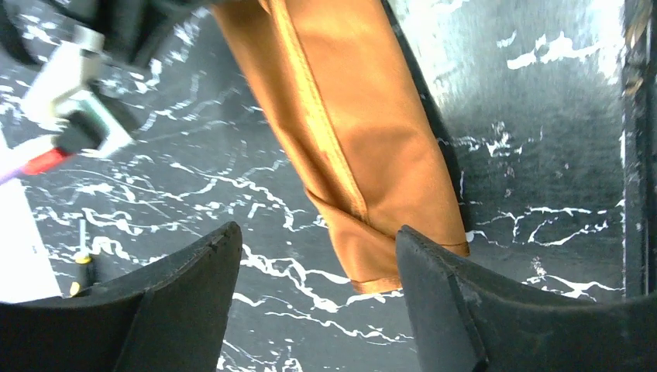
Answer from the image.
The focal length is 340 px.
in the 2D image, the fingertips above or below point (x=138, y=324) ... above
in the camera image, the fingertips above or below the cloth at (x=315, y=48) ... below
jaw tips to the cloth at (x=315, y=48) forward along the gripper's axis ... 10.6 centimeters
